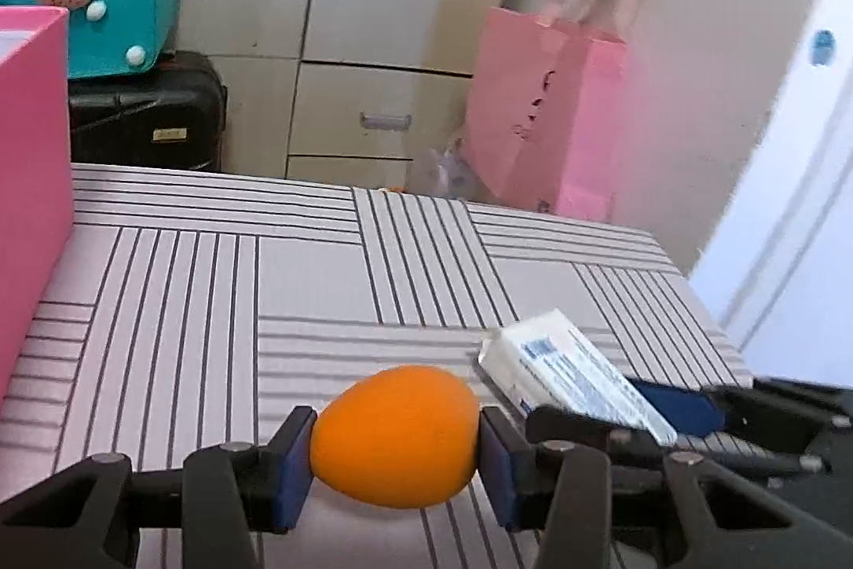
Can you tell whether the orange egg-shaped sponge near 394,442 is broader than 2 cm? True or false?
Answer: true
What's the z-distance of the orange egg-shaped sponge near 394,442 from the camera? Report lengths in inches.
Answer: 5.3
